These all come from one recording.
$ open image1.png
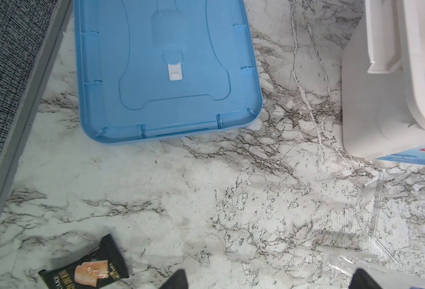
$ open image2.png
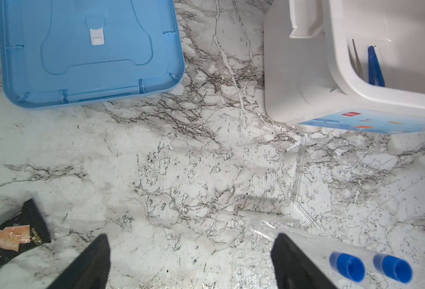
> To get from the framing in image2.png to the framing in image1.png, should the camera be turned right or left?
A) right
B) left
B)
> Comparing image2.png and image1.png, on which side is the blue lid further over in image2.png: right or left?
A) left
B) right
A)
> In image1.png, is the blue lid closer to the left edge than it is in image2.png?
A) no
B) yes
A)
